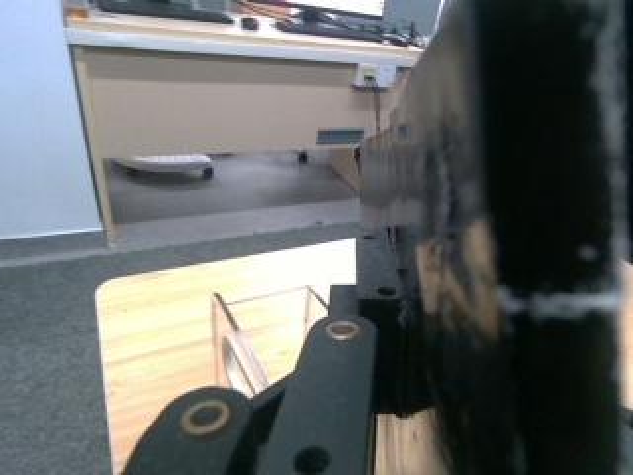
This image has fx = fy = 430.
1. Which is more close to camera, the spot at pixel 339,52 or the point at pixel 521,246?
point at pixel 521,246
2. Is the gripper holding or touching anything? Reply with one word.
Unclear
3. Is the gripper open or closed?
Hard to tell from this view
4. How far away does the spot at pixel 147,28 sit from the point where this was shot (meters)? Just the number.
1.34
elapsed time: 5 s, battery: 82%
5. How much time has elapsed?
The elapsed time is 5 s.
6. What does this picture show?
A black robot gripper is seen close up over a light wooden table with a clear, see-through object on it, with an office desk and keyboards in the background.
